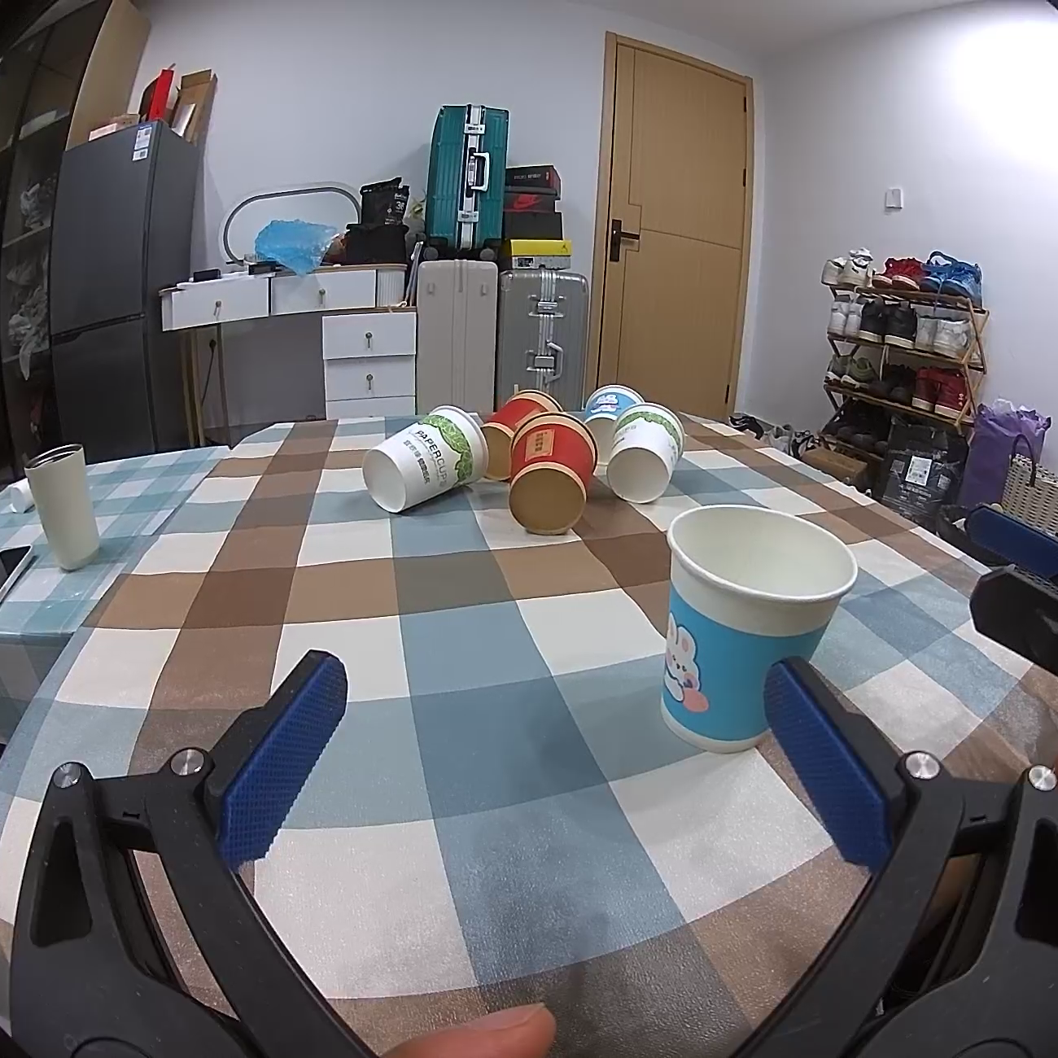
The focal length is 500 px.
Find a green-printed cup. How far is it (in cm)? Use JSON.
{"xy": [423, 468], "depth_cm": 36.6}
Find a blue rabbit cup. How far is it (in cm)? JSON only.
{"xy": [746, 627], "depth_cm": 14.9}
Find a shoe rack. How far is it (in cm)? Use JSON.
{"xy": [904, 341], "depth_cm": 142.7}
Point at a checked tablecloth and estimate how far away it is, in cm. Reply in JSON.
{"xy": [452, 650], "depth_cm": 23.4}
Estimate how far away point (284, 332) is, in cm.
185.1
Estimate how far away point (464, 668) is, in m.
0.223
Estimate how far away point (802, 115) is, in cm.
184.5
